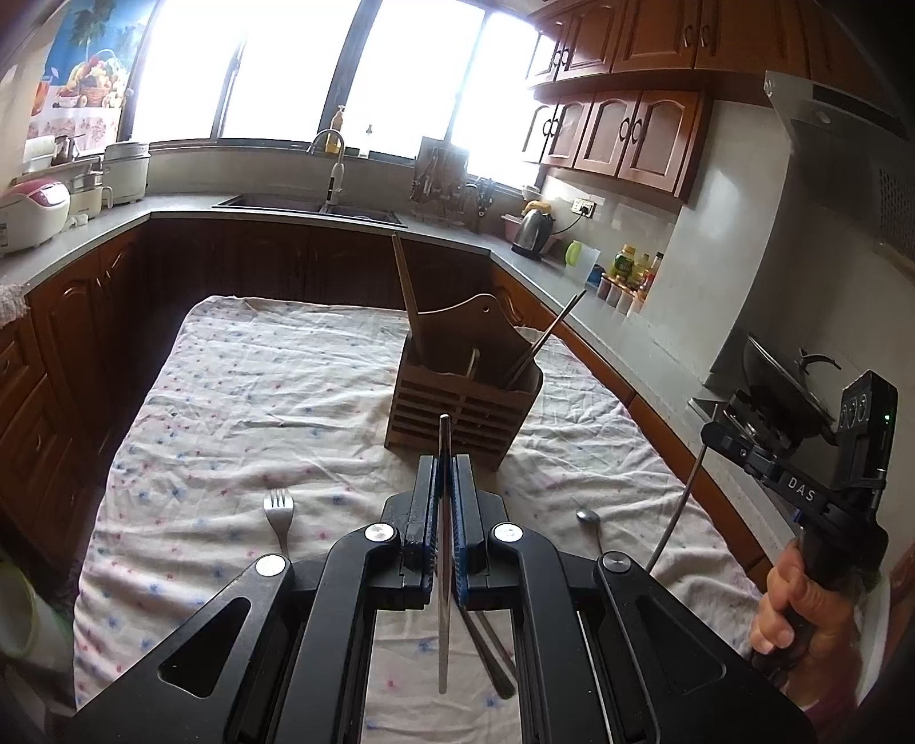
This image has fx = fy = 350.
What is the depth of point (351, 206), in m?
1.530
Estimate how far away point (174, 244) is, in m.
1.012
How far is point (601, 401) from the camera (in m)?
0.634
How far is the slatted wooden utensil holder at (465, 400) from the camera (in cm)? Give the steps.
Actual span ≈ 14.6 cm
Edge pixels: (400, 362), (538, 392)
Apparent span = √((538 - 400)² + (392 - 362)²) = 141 px
Depth = focal length · actual span / apparent span = 350 · 14.6 / 141 = 36.2 cm
